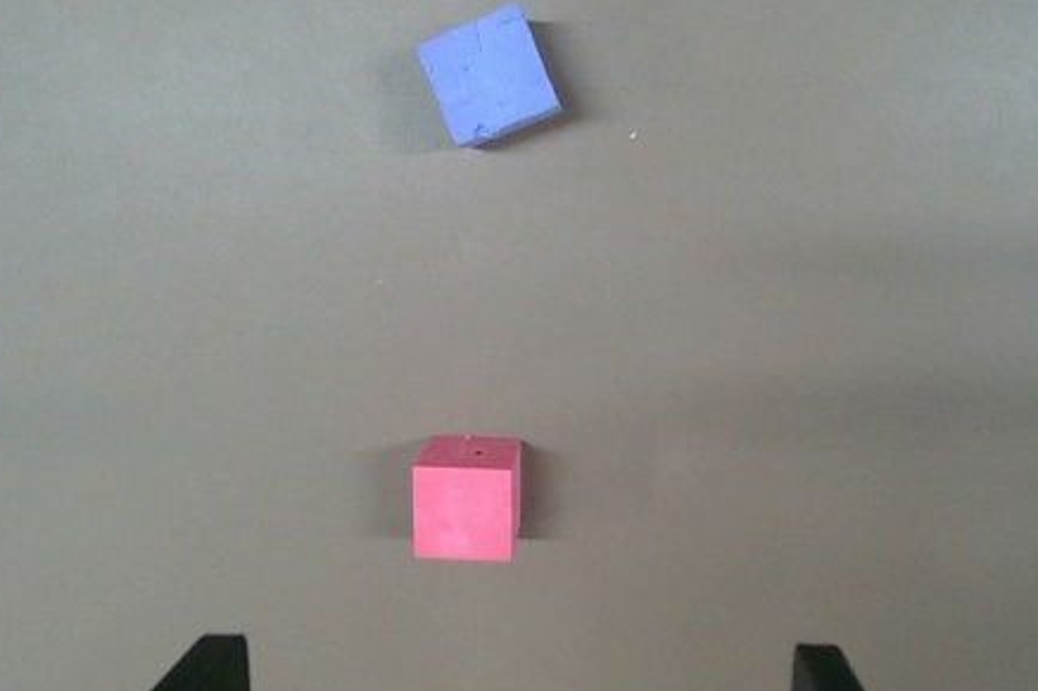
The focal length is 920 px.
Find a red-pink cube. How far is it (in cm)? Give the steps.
Location: (464, 473)
Opposite edges: (464, 558), (469, 437)
Span in pixels = sqrt((469 - 464)^2 + (558 - 437)^2) = 121 px
True span ≈ 7.7 cm
Distance from the camera = focal length * true span / span in pixels = 920 * 7.7 / 121 = 58.5 cm
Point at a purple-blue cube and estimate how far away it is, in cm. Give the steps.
Location: (485, 70)
Opposite edges: (467, 25), (512, 132)
Span in pixels = sqrt((512 - 467)^2 + (132 - 25)^2) = 116 px
True span ≈ 6.2 cm
Distance from the camera = focal length * true span / span in pixels = 920 * 6.2 / 116 = 49.2 cm
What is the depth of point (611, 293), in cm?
58.2
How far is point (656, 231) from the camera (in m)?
0.574
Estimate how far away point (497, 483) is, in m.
0.547
